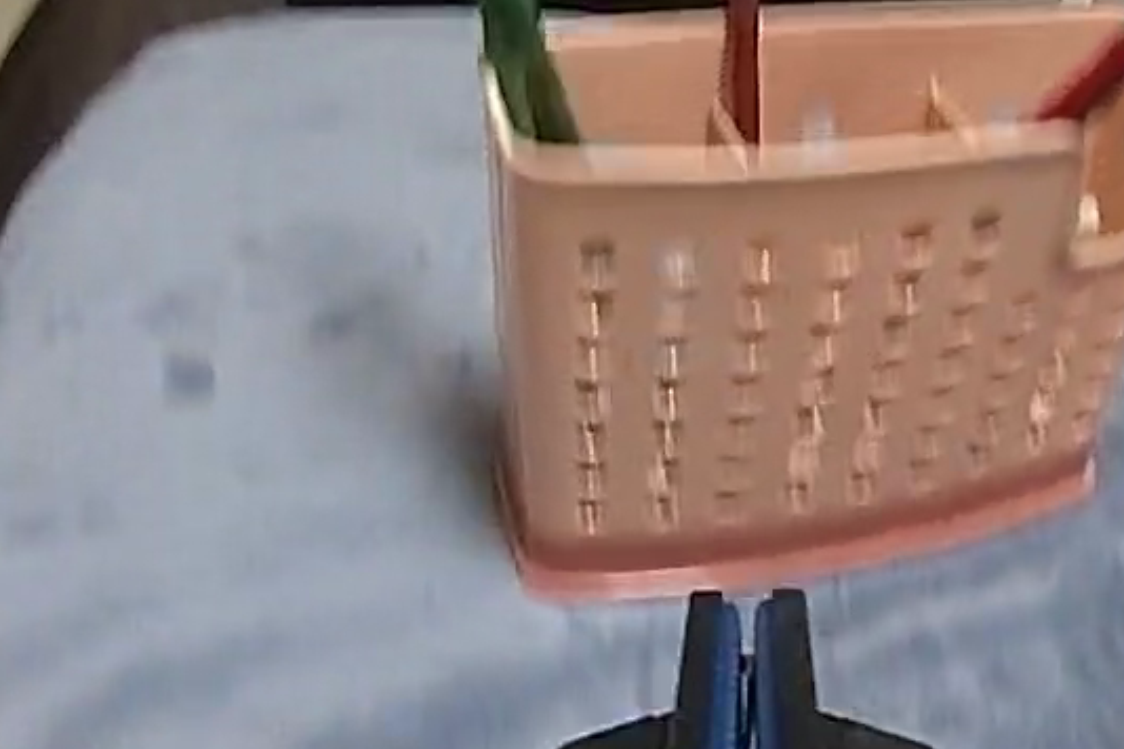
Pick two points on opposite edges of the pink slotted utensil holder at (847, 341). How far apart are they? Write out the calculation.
Real size ~ 16.2 cm
Opposite edges: (830, 8), (850, 569)
Size in pixels = sqrt((850 - 830)**2 + (569 - 8)**2) = 561 px
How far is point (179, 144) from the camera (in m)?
0.511
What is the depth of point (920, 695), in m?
0.343
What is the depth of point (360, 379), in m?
0.415
